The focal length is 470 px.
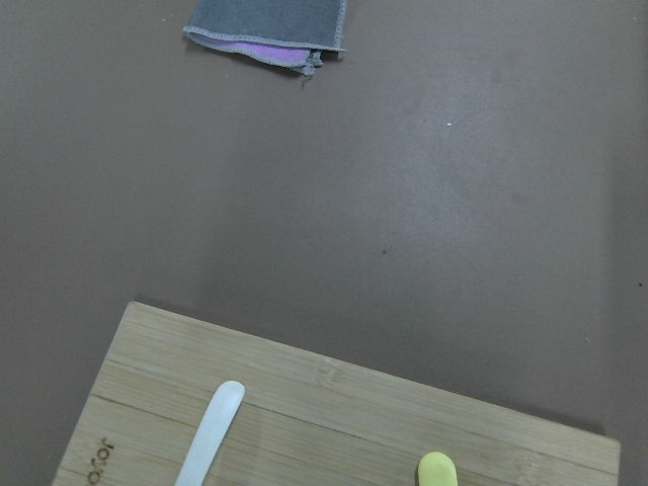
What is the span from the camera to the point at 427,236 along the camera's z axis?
349 millimetres

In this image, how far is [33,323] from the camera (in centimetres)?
32.9

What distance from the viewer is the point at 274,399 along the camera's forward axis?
295mm

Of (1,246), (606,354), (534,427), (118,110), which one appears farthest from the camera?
(118,110)

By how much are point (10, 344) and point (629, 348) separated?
428mm

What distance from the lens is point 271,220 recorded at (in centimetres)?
35.4

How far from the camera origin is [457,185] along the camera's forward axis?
0.36m

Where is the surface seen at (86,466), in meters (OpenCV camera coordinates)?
(-0.145, 0.137, 0.284)

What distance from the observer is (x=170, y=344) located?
1.009 feet

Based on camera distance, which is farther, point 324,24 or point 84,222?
point 324,24

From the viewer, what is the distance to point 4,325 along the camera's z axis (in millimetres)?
329

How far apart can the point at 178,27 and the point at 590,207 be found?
0.37 m

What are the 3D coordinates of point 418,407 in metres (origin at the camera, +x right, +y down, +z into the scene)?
(0.058, 0.104, 0.293)

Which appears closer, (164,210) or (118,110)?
(164,210)

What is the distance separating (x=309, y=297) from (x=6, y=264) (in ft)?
0.74

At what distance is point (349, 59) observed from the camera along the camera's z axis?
1.314 feet

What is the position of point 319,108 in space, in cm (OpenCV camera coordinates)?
(-0.5, -10.9, 38.5)

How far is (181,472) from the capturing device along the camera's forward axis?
0.27m

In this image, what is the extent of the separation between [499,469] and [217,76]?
1.175ft

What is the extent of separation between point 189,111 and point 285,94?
0.08 metres

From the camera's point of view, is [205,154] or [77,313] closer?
[77,313]

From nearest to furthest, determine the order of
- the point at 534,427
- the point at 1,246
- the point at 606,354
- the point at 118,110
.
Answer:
the point at 534,427 → the point at 606,354 → the point at 1,246 → the point at 118,110

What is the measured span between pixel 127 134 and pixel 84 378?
19.0 centimetres
